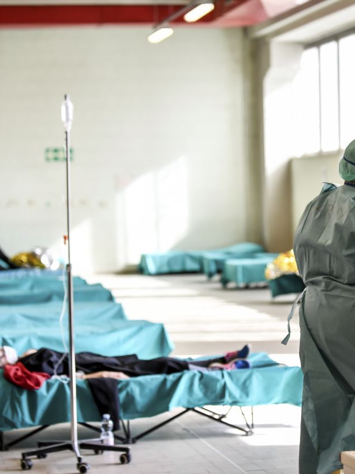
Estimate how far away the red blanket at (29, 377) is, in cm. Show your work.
Opposite edges: (3, 367), (43, 384)
Real size ~ 25.3 cm
Apparent size = sqrt((43 - 3)**2 + (384 - 367)**2) = 43 px
Focal length ~ 870 px
Distance from the camera = focal length * real size / apparent size = 870 * 25.3 / 43 = 511.9 cm
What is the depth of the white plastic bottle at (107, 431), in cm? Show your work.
Opposite edges: (105, 413), (107, 445)
Real size ~ 18.4 cm
Apparent size = sqrt((107 - 105)**2 + (445 - 413)**2) = 32 px
Distance from the camera = focal length * real size / apparent size = 870 * 18.4 / 32 = 500.2 cm
